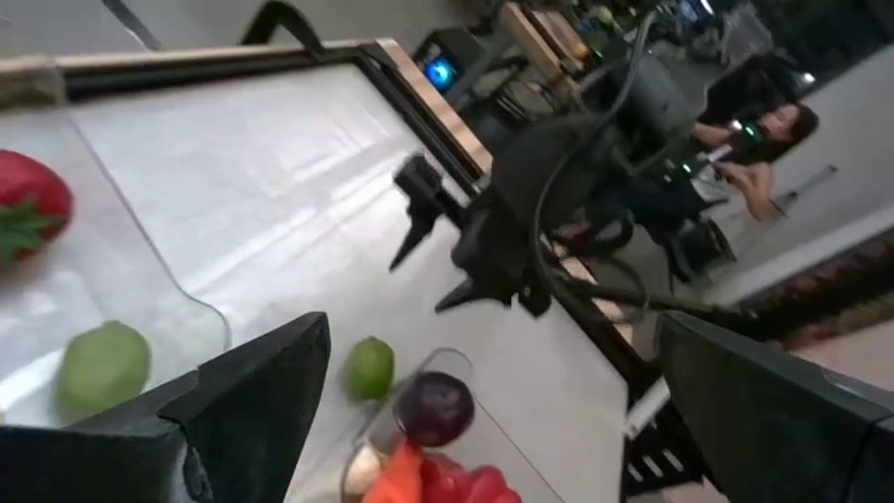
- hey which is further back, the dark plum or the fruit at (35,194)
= dark plum
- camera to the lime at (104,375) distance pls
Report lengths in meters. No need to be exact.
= 0.27
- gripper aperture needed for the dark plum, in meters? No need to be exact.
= 0.06
